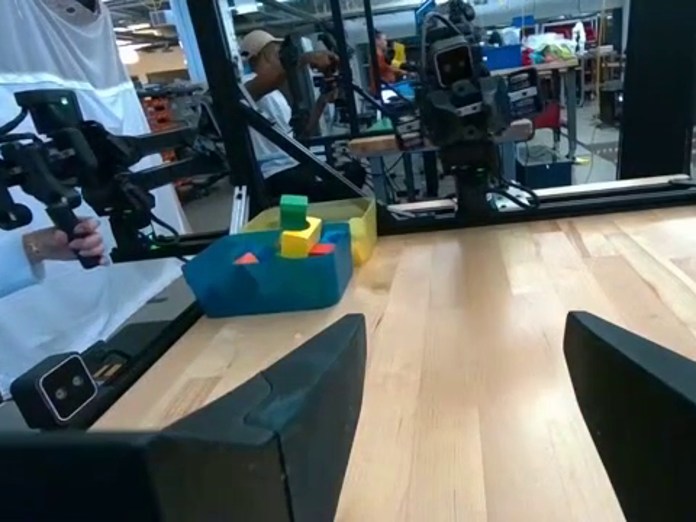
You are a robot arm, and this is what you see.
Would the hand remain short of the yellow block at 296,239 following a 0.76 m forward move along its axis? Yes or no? No
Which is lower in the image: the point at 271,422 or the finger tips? The point at 271,422
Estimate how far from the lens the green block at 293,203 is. 0.513 m
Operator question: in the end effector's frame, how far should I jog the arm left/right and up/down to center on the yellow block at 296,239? Left: 0.137 m / down: 0.098 m
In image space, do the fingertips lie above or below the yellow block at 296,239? Below
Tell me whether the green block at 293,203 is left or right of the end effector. Left
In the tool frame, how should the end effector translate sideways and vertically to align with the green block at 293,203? Left: 0.143 m / down: 0.064 m
